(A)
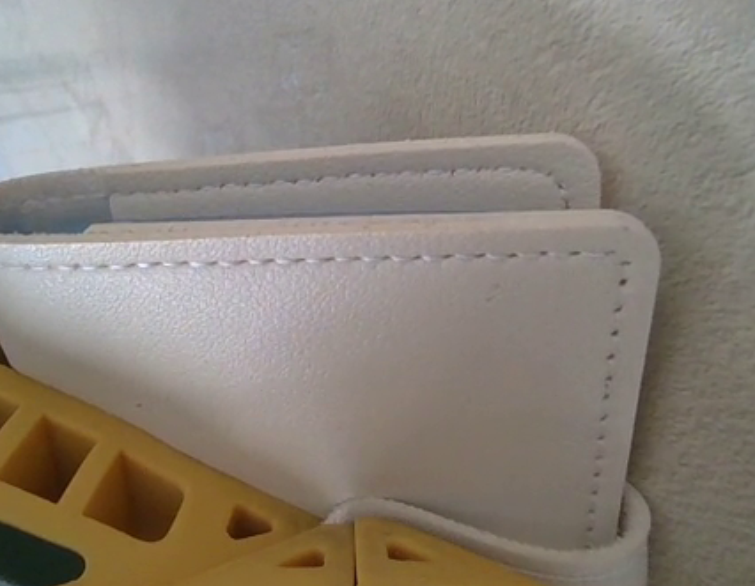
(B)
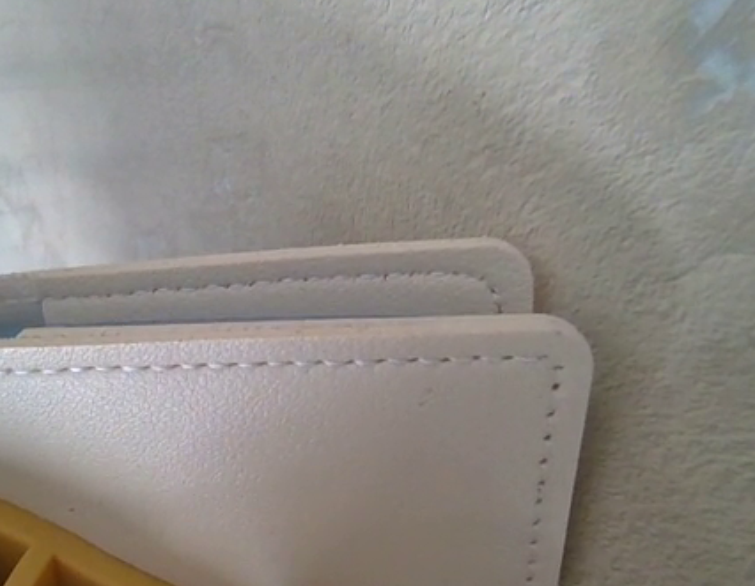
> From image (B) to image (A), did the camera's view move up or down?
Down
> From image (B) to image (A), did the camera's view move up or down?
Down
